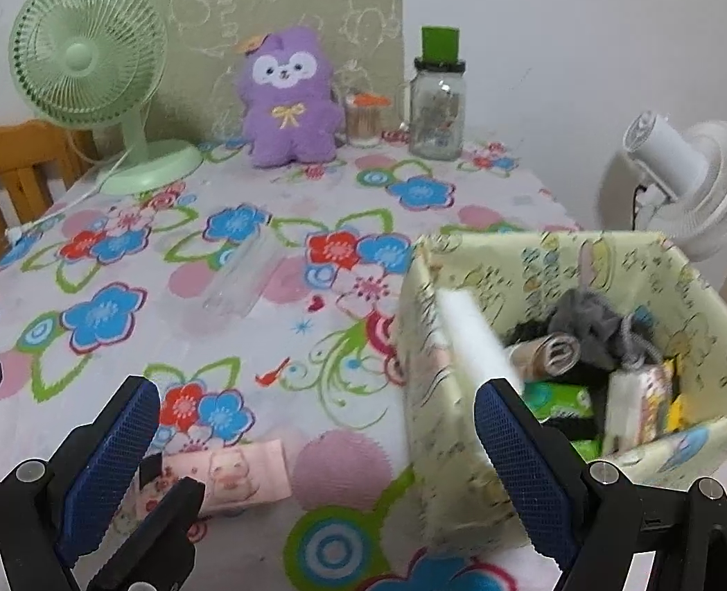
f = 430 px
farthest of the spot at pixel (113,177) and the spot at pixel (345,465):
The spot at pixel (113,177).
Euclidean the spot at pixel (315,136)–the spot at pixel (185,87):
26.7 centimetres.
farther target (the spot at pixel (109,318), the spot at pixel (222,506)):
The spot at pixel (109,318).
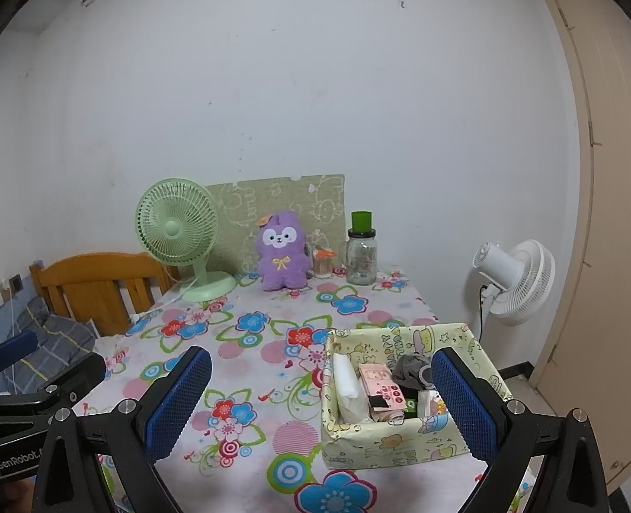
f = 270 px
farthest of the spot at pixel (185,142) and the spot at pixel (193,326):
The spot at pixel (185,142).
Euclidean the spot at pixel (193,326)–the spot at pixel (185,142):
54.5 centimetres.
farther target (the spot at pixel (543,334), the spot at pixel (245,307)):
The spot at pixel (543,334).
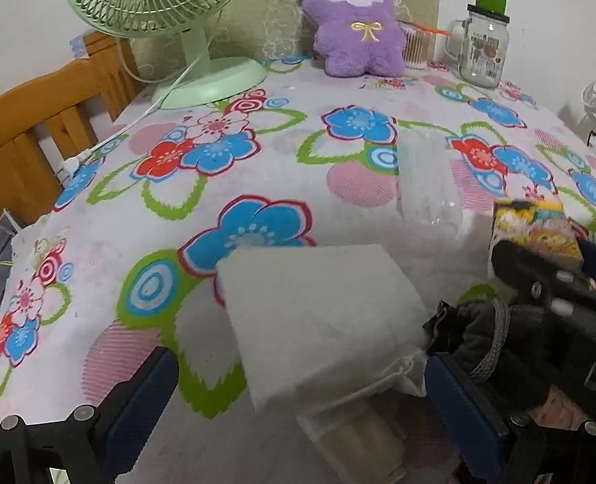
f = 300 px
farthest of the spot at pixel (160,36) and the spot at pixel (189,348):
The spot at pixel (160,36).
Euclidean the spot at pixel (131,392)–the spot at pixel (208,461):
6.2 centimetres.
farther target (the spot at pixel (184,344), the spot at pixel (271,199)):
The spot at pixel (271,199).
